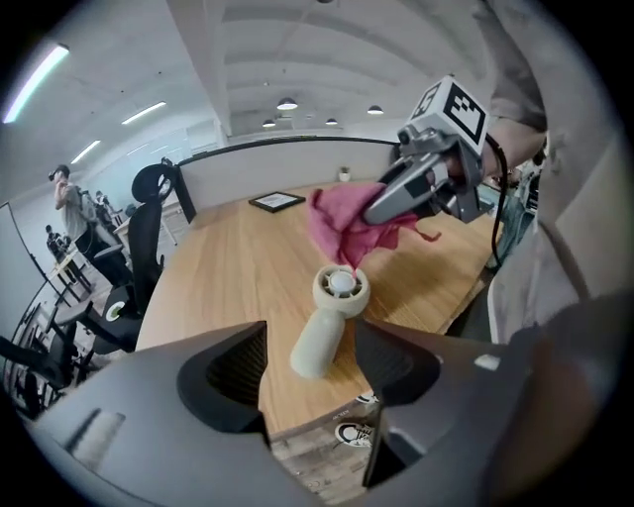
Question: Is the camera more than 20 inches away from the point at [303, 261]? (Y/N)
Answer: N.

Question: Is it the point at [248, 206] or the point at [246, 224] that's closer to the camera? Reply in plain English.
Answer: That would be the point at [246, 224].

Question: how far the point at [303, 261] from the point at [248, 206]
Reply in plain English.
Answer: That's roughly 17.1 inches.

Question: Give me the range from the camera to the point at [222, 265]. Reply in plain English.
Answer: It's about 11.2 inches away.

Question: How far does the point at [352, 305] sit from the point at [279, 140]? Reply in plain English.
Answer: That's roughly 31.6 inches.

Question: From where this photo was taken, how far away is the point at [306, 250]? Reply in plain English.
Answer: Around 12.3 inches.

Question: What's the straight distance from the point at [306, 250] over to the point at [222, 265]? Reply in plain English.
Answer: They're about 7.2 inches apart.

